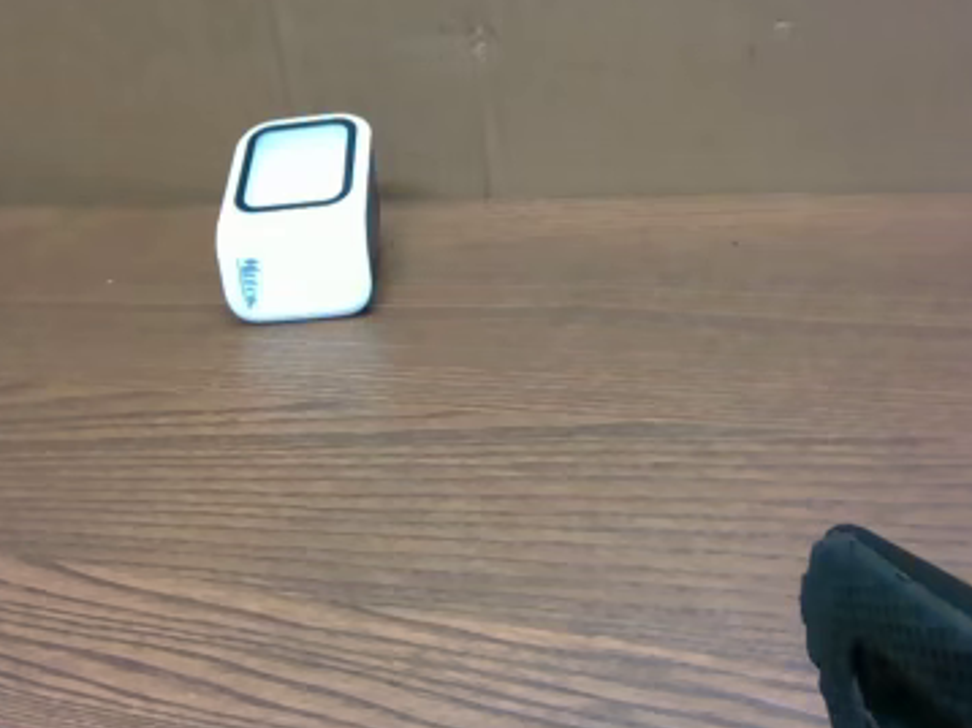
> Is the small white box-shaped plastic scanner @ <300, 207> narrow enough to fit in the gripper, which opens to 0.05 metres?
no
> With the gripper camera fixed, should the small white box-shaped plastic scanner @ <300, 207> be shifted right or left to centre it horizontally?
right
